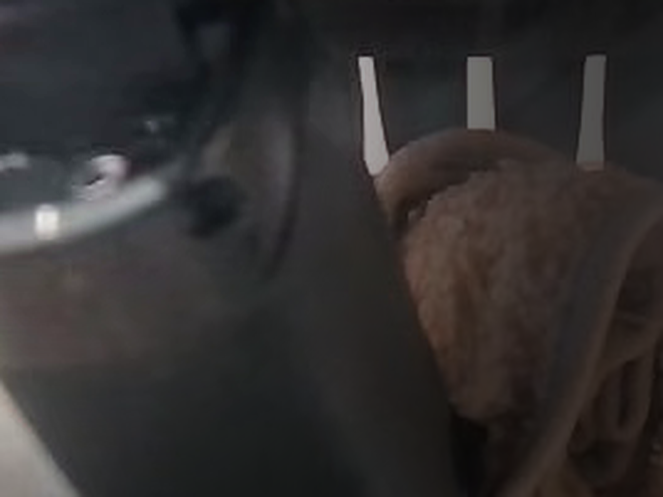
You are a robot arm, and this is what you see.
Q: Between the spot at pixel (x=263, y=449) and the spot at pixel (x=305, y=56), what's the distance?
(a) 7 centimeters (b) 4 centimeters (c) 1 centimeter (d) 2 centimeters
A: b
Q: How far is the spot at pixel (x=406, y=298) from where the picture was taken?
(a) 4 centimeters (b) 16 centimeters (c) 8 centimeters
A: c
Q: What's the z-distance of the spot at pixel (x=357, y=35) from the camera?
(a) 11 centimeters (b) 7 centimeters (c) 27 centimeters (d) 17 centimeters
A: b
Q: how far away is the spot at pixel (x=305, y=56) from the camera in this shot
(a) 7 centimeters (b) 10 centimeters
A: a
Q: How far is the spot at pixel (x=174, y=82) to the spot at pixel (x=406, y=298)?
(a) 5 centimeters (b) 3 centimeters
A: b
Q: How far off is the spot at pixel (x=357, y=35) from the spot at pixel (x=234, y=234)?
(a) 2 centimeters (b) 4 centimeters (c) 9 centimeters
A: a
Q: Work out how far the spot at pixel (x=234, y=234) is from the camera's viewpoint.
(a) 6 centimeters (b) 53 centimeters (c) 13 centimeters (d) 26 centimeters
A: a
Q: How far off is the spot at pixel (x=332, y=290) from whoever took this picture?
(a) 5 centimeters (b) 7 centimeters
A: b
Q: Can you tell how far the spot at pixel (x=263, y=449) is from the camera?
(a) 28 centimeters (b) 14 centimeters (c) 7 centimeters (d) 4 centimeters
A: c
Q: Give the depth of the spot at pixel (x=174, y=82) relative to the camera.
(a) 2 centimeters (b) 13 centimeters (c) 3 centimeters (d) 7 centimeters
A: d
